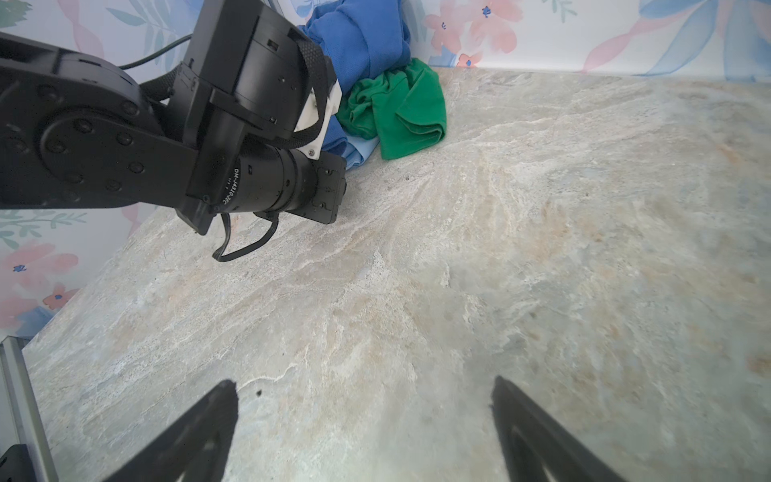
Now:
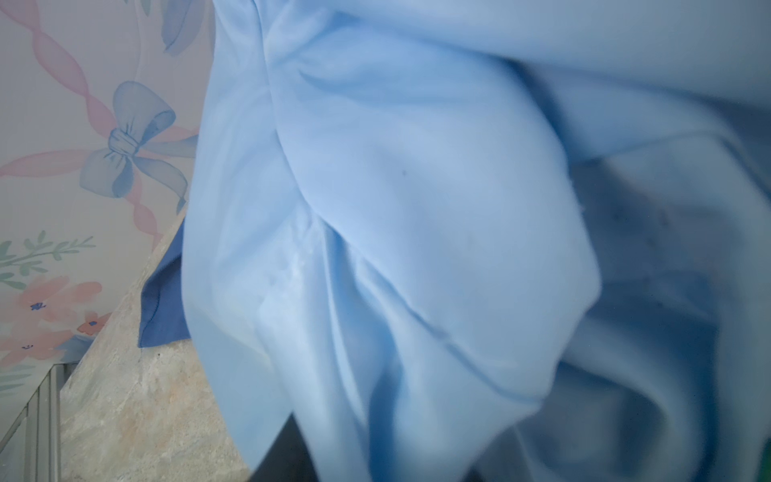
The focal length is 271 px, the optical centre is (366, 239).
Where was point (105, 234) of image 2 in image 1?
[97, 213]
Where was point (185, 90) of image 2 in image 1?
hidden
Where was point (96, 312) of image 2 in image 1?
[65, 285]
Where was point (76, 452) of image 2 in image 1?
[56, 376]
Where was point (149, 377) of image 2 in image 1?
[144, 296]
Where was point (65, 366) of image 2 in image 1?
[18, 340]
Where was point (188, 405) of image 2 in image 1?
[187, 294]
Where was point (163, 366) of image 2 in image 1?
[159, 285]
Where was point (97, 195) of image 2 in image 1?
hidden
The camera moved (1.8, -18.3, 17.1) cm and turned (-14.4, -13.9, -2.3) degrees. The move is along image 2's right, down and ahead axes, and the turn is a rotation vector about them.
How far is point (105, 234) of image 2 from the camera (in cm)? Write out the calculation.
Match in image 1: (97, 213)
Lens distortion: small
Corrected for the turn = (97, 213) rotated by (14.4, 13.9, 2.3) degrees = (196, 144)
Shift in x = 196 - 105 = 91 px
Pixels from centre = 196 - 366 = -170 px
Depth = (focal length · move right - pixels from centre · move ahead) / shift = (271 · 1.8 - (-170) · 17.1) / 91 = (487.8 - (-2907)) / 91 = 3394.8 / 91 = 37.3 cm
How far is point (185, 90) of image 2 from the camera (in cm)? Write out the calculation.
Match in image 1: hidden, so can't triangulate
Depth by eye ≈ 36.2 cm
